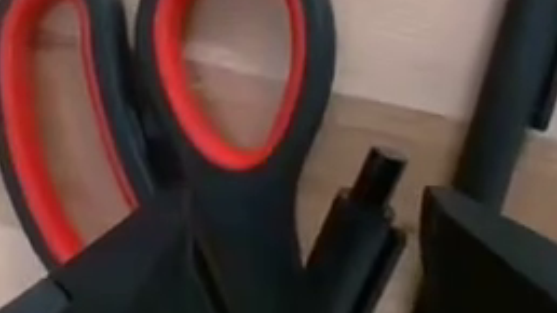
Is the point at [182, 106] nearer than 30 cm to the camera or not?
A: No B: Yes
-> B
Out of the point at [521, 281] and the point at [57, 212], which is closer in?
A: the point at [521, 281] B: the point at [57, 212]
-> A
the depth at the point at [238, 14]?
A: 7 cm B: 10 cm C: 14 cm
-> C
what is distance of the point at [428, 141] to the camera
A: 6 cm B: 14 cm C: 3 cm D: 31 cm
-> B
distance camera the point at [210, 42]
A: 15 cm B: 22 cm
-> A
Let me know the depth of the point at [150, 59].
A: 13 cm B: 6 cm
-> A
